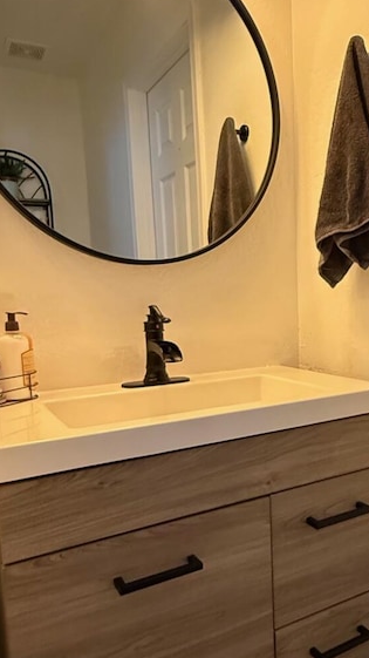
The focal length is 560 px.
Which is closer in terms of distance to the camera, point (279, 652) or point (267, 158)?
point (279, 652)

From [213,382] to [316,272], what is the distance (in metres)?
0.44

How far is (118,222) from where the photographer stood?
1370 millimetres

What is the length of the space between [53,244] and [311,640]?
1008mm

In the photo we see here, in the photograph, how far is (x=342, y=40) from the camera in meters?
1.36

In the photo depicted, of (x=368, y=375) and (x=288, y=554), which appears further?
(x=368, y=375)

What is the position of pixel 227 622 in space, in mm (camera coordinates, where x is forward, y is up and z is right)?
(991, -535, 80)

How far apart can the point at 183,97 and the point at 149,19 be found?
0.19 m

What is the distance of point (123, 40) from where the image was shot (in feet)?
4.52

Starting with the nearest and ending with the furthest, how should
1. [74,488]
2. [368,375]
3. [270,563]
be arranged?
[74,488], [270,563], [368,375]

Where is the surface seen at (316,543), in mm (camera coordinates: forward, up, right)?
(1081, -433, 267)

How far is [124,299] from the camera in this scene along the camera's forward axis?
1381mm

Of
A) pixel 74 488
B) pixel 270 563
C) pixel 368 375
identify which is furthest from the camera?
pixel 368 375

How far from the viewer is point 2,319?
4.18ft

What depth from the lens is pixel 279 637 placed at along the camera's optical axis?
41.1 inches

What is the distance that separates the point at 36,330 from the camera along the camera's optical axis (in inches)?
51.3

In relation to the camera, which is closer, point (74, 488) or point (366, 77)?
point (74, 488)

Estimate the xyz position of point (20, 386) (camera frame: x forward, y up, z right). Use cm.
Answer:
(121, -12, -33)

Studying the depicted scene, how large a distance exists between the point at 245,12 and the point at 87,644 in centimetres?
147

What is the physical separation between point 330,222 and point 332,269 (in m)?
0.12

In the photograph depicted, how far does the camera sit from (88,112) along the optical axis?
135 cm

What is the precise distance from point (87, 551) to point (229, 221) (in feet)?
2.98

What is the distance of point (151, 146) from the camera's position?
1408 mm
